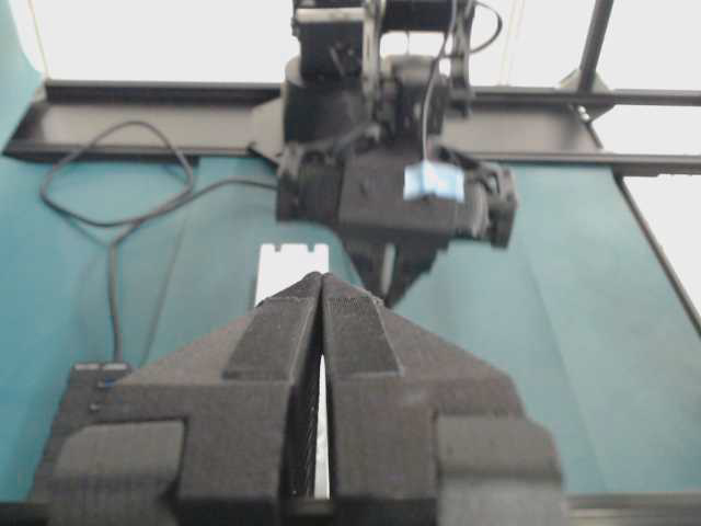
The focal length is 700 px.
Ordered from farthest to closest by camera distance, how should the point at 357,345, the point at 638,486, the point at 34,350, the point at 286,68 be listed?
the point at 286,68
the point at 34,350
the point at 638,486
the point at 357,345

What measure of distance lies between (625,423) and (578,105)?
50.2 cm

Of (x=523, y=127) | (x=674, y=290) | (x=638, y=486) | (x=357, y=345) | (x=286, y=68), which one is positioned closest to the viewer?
(x=357, y=345)

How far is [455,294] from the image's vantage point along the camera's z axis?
2.035 feet

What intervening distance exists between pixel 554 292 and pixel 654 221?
0.174 metres

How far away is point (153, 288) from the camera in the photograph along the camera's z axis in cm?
62.0

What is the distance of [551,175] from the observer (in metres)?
0.778

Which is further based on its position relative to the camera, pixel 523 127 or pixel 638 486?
pixel 523 127

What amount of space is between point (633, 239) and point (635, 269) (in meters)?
0.048

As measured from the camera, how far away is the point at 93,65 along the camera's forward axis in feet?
4.092

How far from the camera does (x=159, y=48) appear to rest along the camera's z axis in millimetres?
1219

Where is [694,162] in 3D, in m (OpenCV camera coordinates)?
(0.401, -0.107, 0.778)

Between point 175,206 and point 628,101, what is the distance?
59.0 cm

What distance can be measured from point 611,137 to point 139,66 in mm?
817

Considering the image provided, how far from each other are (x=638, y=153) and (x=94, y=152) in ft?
2.011

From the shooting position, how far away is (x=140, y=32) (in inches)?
47.37

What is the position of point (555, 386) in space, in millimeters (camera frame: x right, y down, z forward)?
(170, 99, 541)

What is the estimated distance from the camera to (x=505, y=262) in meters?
0.657

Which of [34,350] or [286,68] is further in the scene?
[286,68]

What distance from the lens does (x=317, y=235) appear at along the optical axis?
26.70 inches

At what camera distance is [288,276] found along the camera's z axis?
0.610 metres

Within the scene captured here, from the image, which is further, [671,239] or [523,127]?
[523,127]

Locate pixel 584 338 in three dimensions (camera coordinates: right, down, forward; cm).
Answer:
(20.7, 6.7, 58.4)
